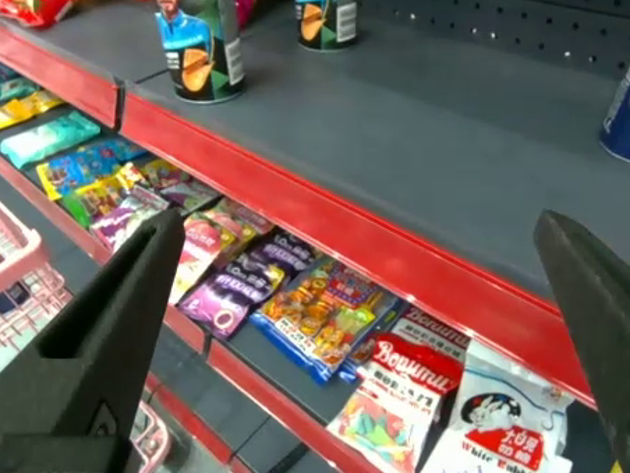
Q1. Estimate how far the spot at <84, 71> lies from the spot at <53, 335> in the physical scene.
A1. 18.5 inches

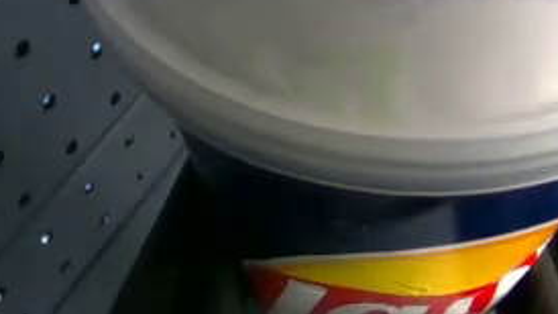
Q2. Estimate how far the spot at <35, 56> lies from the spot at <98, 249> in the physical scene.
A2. 3.8 inches

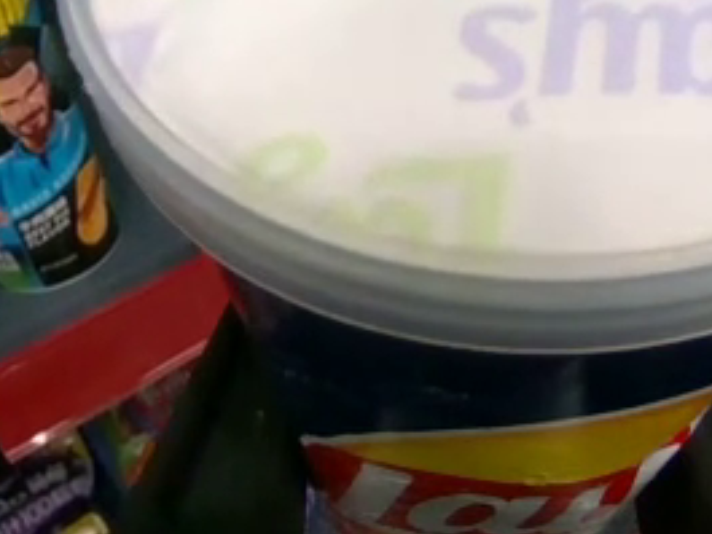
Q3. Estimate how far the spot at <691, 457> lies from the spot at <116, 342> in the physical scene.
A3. 11.9 inches

